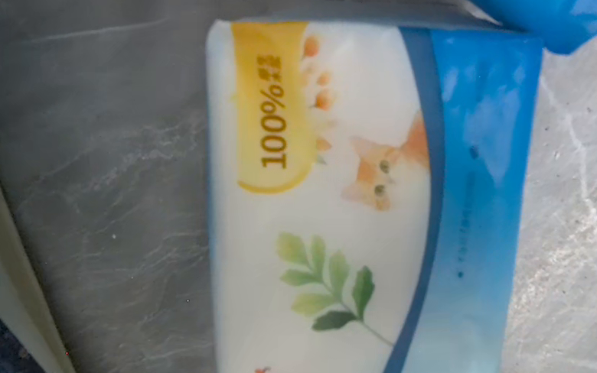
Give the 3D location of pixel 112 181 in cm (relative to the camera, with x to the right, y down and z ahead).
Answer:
(-7.3, -0.2, 22.6)

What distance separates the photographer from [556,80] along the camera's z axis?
0.164 metres

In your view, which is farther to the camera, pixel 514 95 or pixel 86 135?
pixel 86 135

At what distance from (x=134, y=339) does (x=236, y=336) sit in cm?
14.8

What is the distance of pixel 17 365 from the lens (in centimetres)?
19.4

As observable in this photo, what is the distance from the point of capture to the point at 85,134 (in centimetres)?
22.2

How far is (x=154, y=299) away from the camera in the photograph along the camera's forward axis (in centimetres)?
23.9

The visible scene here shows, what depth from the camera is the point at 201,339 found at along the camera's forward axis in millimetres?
240

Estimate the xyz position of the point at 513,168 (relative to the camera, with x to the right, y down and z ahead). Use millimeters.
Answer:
(41, -3, 91)

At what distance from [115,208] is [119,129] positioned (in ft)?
0.106

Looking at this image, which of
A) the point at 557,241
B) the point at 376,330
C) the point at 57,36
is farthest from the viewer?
the point at 57,36

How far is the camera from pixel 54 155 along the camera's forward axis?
0.229m

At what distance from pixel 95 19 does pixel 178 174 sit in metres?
0.061

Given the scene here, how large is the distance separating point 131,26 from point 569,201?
0.566 feet

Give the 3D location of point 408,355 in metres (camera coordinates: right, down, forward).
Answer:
(0.024, 0.034, 0.108)

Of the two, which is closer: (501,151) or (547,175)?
(501,151)

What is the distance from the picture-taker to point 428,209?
9.7 centimetres

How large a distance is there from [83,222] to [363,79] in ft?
0.582

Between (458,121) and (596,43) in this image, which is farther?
(596,43)

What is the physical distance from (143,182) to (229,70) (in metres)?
0.133

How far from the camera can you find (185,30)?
7.74 inches

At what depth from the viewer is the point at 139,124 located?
214 millimetres

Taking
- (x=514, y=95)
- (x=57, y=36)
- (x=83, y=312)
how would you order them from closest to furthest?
(x=514, y=95) → (x=57, y=36) → (x=83, y=312)
